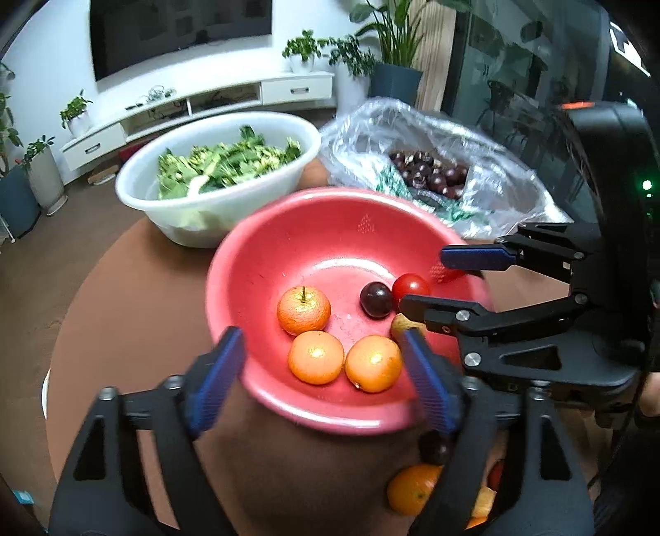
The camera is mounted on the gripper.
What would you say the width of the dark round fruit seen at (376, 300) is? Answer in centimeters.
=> 2.5cm
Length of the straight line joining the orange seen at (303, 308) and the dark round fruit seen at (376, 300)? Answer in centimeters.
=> 5.6cm
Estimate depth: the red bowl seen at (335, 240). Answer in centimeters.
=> 23.4cm
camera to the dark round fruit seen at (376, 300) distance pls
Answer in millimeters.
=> 189mm
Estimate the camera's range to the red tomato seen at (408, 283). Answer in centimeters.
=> 18.8cm
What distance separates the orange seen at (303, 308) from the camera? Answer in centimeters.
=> 17.4cm
